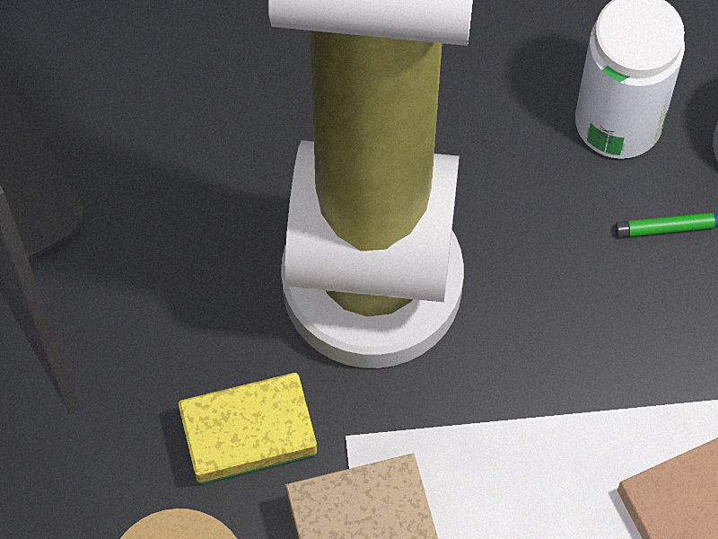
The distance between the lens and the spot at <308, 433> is 152 cm.
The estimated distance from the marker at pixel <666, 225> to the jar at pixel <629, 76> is 13 cm.
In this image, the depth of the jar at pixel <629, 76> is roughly 151 cm.
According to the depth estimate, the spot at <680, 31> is 151 cm from the camera.
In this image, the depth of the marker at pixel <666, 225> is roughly 159 cm.
